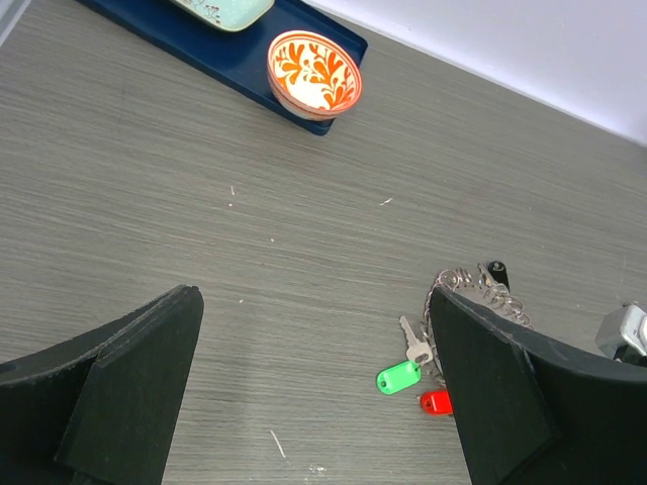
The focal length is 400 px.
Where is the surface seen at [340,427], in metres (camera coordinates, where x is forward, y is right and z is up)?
(0.348, 0.014, -0.161)

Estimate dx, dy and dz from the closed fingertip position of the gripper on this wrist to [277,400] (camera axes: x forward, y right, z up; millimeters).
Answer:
(189, -37, -115)

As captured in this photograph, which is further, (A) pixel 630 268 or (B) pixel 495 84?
(B) pixel 495 84

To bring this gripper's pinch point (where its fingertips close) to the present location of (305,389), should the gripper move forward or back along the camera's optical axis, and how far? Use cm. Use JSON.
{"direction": "forward", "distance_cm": 20.2}

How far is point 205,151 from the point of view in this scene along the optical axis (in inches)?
16.43

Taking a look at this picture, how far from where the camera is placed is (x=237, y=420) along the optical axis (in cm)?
32.0

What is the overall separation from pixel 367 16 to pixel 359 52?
0.101m

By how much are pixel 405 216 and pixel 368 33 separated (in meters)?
0.330

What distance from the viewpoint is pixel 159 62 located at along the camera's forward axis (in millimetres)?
443

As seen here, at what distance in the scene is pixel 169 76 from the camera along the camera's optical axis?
1.444 feet

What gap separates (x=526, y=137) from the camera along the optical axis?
664 millimetres

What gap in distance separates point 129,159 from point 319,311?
236mm

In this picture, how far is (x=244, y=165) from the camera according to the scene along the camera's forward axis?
428 millimetres

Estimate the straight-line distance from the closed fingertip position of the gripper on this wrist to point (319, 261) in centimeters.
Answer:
26.4

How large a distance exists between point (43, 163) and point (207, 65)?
0.676ft

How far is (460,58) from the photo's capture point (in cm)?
69.1

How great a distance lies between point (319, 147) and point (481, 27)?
1.305 ft

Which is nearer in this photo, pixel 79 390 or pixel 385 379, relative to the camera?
pixel 79 390

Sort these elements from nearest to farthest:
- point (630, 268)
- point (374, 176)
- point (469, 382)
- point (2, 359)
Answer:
point (469, 382) → point (2, 359) → point (374, 176) → point (630, 268)

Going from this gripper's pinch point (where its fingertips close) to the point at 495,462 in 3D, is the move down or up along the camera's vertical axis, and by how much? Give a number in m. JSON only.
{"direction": "down", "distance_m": 0.035}

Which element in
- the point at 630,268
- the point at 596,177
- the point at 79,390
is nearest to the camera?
the point at 79,390

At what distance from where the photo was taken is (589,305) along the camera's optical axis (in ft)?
1.791

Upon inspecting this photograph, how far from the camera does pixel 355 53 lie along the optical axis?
581 mm

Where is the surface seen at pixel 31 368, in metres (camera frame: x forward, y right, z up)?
(0.075, -0.056, -0.024)

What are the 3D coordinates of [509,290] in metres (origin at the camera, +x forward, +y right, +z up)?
(0.498, 0.233, -0.058)

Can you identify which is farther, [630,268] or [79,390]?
[630,268]

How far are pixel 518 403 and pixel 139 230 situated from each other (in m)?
0.344
